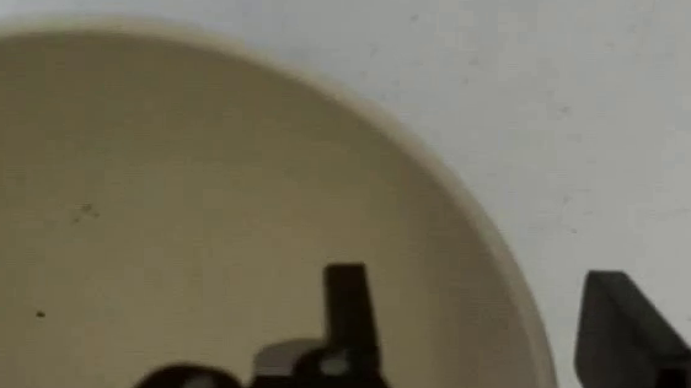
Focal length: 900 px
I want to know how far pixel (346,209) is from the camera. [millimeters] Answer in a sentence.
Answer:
Looking through the camera, pixel (346,209) is about 204 millimeters away.
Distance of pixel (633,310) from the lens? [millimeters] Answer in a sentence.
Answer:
As far as I can tell, pixel (633,310) is 149 millimeters from the camera.
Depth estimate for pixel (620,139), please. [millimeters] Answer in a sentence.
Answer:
The z-distance from the camera to pixel (620,139) is 212 millimeters.
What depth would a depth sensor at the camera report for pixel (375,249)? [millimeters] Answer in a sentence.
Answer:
Pixel (375,249) appears at a camera distance of 205 millimeters.
